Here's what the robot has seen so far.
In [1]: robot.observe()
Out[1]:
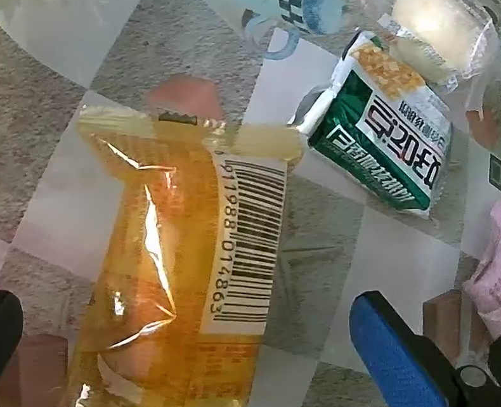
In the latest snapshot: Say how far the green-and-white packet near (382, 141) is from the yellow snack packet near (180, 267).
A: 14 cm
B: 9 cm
B
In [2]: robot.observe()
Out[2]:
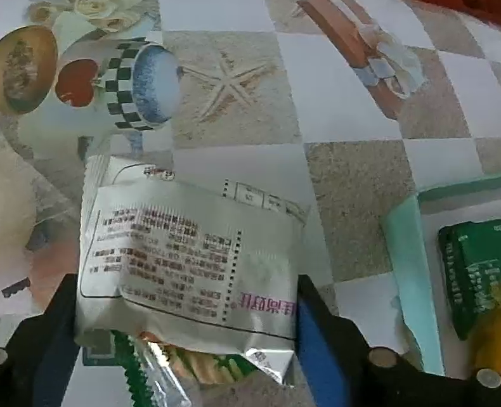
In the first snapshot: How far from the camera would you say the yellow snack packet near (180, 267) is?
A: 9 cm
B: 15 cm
A
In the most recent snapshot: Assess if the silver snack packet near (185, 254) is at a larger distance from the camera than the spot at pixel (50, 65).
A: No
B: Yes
A
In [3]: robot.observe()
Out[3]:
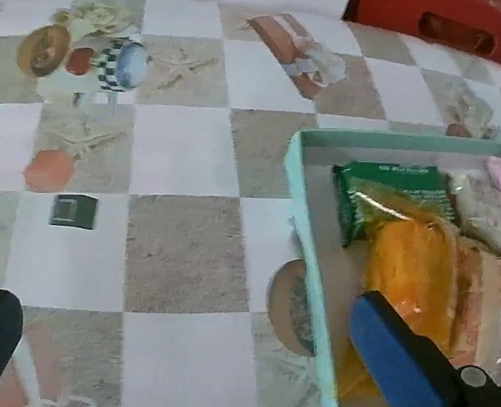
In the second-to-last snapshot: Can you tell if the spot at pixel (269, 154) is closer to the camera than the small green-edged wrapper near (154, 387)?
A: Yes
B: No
B
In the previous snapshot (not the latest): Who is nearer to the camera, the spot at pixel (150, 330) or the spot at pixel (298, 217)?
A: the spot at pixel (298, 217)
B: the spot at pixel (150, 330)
B
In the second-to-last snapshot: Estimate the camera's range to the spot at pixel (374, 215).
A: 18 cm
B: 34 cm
A
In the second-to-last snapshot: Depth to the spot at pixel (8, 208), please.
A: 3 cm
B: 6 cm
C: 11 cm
C
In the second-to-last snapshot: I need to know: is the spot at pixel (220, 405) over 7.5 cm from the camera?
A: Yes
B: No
A
